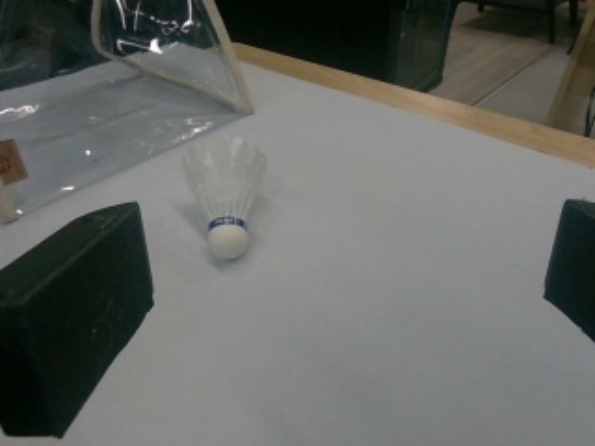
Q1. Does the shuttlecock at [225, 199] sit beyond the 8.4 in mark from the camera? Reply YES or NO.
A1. YES

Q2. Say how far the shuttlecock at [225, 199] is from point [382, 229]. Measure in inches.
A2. Taking depth into account, the shuttlecock at [225, 199] and point [382, 229] are 4.4 in apart.

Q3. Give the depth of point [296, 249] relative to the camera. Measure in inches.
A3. The range from the camera to point [296, 249] is 11.0 in.

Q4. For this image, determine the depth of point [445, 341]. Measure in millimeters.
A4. From where the picture was taken, point [445, 341] is about 219 mm away.

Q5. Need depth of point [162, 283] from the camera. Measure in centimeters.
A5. The distance between the lens and point [162, 283] is 26.3 cm.

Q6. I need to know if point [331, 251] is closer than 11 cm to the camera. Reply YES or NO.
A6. NO

